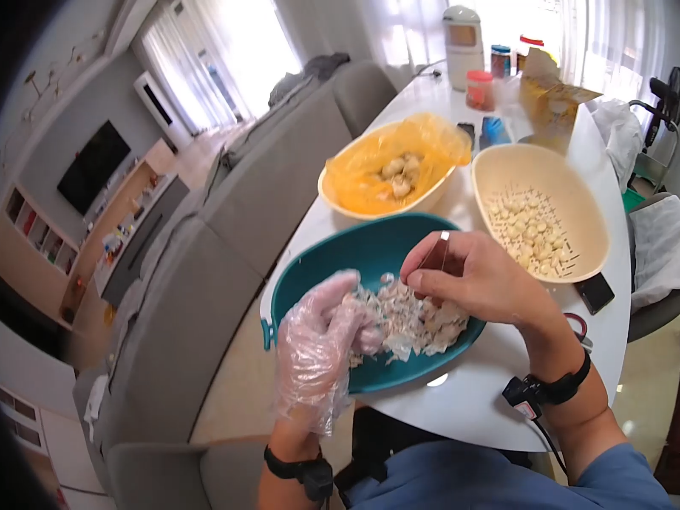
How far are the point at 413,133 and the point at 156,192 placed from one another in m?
2.39

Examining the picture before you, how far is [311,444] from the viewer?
0.781 feet

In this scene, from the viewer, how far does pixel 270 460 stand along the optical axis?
22.9 cm

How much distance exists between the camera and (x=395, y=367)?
36.7 cm

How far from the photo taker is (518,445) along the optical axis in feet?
0.81

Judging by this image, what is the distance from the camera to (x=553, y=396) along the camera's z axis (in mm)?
194

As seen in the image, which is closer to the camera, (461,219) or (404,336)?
(404,336)

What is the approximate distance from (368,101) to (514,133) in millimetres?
741

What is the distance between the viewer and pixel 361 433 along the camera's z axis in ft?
1.83

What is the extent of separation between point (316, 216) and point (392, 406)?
439 mm

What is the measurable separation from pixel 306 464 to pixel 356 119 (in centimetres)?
112.0

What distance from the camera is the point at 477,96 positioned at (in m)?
0.65

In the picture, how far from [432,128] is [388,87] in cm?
94.5

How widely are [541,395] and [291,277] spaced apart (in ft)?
1.32

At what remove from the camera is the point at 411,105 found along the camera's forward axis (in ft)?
2.54

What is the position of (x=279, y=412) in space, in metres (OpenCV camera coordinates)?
(-0.064, 0.153, 0.220)

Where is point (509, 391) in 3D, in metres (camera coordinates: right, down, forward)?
(0.191, 0.160, 0.226)

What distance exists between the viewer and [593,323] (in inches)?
10.95

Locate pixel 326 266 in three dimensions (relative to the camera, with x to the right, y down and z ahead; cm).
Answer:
(-2.3, 1.9, 43.7)
